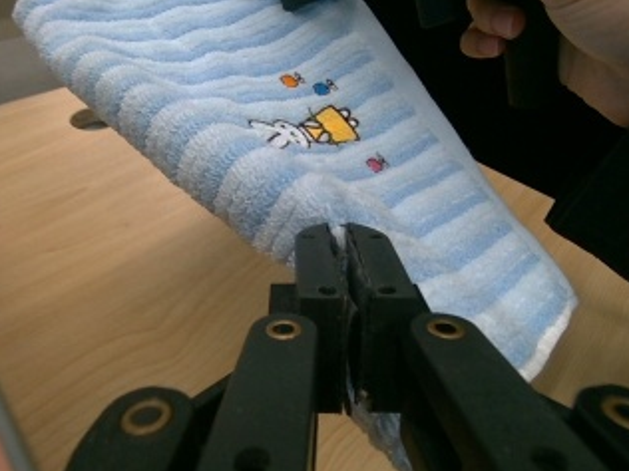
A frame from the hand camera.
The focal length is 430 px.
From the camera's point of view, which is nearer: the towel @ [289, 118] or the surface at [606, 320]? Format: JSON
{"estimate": "towel @ [289, 118]"}

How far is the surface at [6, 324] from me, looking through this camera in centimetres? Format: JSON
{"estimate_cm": 26.0}

